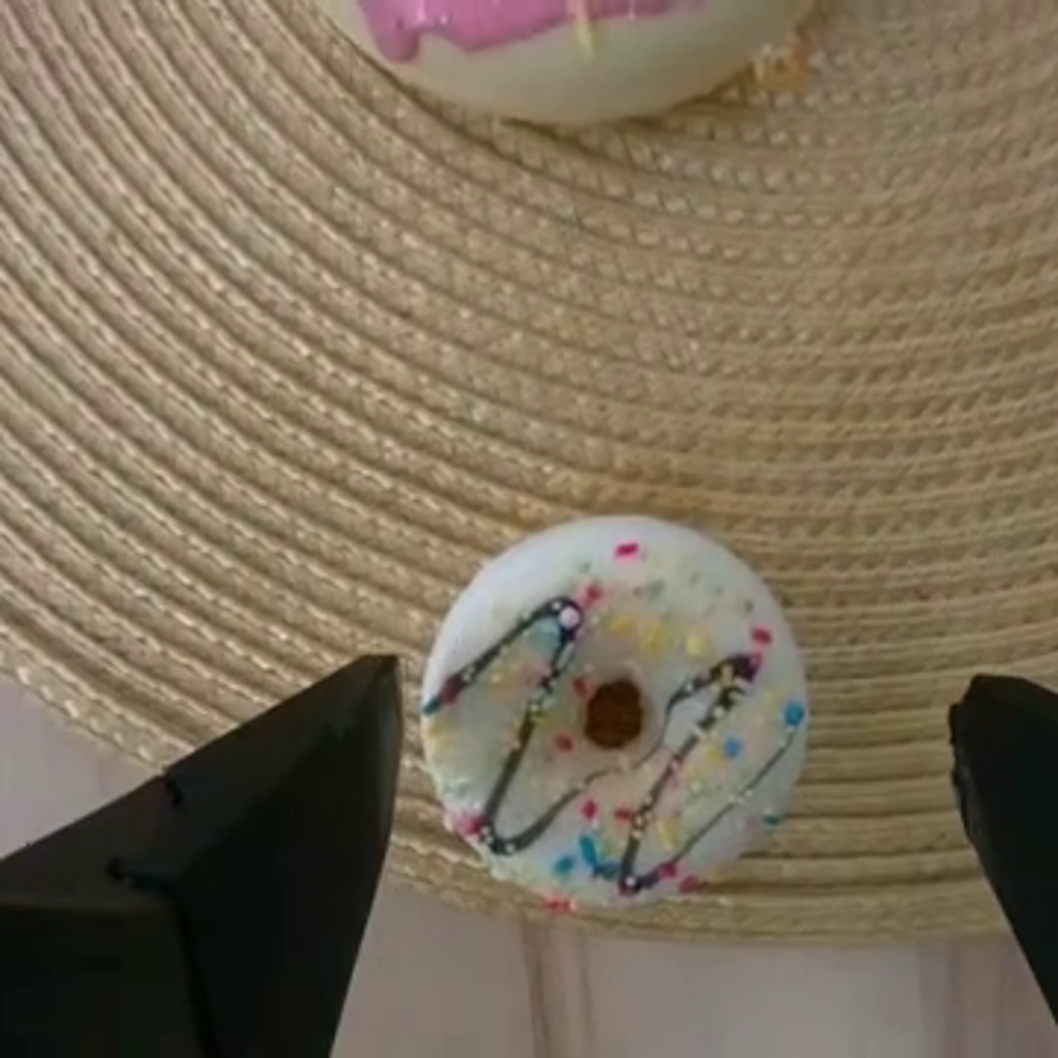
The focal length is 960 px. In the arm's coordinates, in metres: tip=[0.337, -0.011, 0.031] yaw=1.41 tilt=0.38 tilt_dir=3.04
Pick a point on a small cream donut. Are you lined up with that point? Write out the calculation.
Small cream donut: at (615, 706)
Going straight down, the gripper lands at: (688, 702)
Offset right in the picture ~ -0.008 m
Offset up in the picture ~ -0.001 m
Picture right, in the arm's axes = (cos(yaw), sin(yaw)) = (cos(1.41), sin(1.41)) = (0.160, 0.987)
Picture up, in the arm's axes = (-sin(yaw), cos(yaw)) = (-0.987, 0.160)
Move = offset right * picture right + offset up * picture up = -0.008 * (0.160, 0.987) + (-0.001) * (-0.987, 0.160) = (0.000, -0.008) m
Goal = tip + move = (0.337, -0.011) + (0.000, -0.008) = (0.337, -0.019) m
Length of the move = sqrt(0.000**2 + (-0.008)**2) = 0.008 m
Lined up (within 0.02 m)? 0.008 < 0.02, so yes
